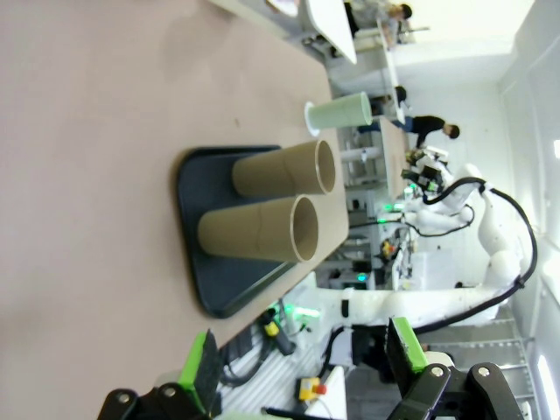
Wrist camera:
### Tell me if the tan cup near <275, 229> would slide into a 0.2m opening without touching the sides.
yes

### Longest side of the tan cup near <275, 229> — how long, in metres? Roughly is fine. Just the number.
0.17

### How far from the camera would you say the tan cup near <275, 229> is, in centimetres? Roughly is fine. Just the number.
37

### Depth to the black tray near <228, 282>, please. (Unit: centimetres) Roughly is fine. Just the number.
51

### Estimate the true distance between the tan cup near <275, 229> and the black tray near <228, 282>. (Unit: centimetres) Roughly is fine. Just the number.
18

